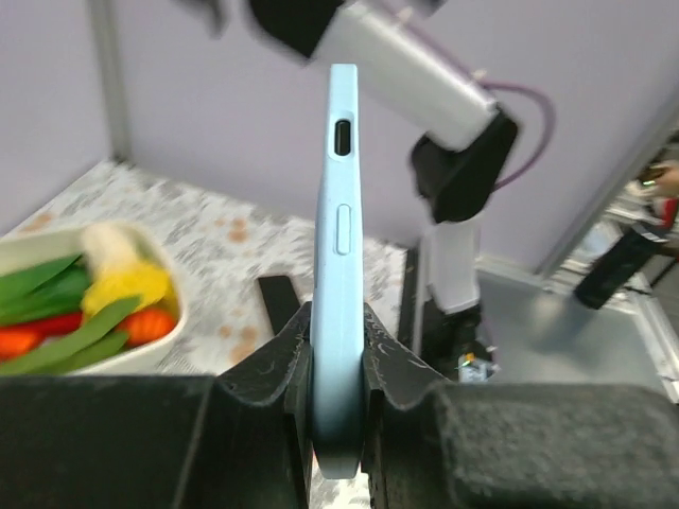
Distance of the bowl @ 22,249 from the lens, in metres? 0.608 metres.
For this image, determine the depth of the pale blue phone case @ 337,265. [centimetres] 11.0 centimetres.
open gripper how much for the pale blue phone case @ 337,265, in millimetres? 13 millimetres.
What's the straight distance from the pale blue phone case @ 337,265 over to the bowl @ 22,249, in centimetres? 68.7 centimetres.
